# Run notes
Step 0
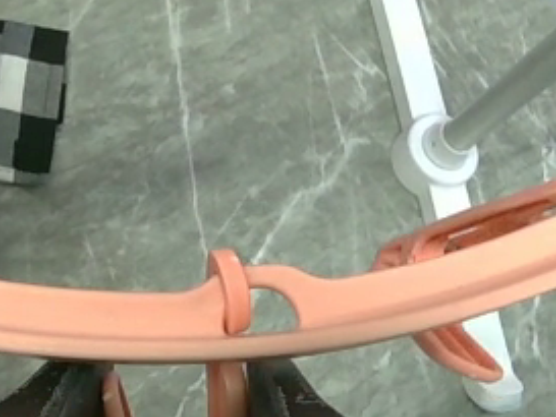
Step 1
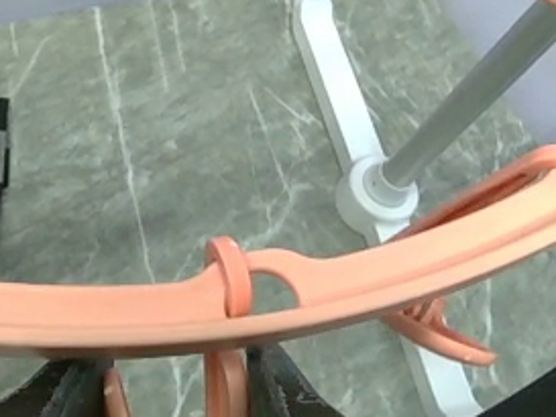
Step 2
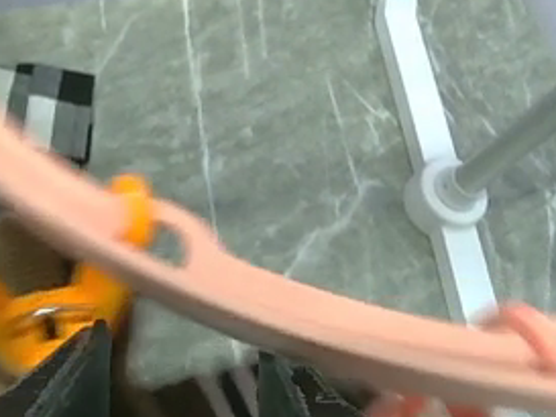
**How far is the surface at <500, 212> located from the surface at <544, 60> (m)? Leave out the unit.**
0.179

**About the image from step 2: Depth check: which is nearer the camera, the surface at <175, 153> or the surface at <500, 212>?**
surface at <175, 153>

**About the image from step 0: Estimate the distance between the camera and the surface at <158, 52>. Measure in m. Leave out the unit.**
0.565

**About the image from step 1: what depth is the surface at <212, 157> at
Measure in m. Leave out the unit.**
0.588

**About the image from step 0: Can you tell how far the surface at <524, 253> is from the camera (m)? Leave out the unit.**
0.125

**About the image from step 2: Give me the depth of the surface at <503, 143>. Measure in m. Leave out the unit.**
0.542

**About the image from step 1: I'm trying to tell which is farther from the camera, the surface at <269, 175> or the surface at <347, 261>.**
surface at <269, 175>

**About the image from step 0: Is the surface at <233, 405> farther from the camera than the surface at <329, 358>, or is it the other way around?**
surface at <329, 358>

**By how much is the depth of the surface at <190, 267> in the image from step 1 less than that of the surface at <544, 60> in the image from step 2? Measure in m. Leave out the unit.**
0.211

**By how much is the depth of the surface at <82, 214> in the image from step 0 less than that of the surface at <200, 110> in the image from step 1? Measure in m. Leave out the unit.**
0.106

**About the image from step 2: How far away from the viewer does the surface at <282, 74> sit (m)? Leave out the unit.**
0.629

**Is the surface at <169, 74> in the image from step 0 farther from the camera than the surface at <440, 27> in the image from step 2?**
No

